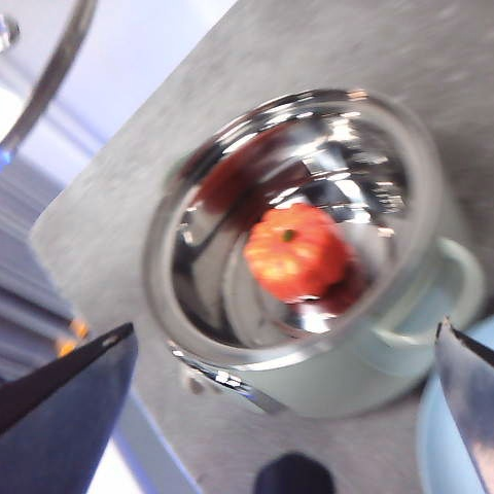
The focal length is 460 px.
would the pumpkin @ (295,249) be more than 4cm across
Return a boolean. true
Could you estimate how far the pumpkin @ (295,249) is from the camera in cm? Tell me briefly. Somewhere near 34.8cm.
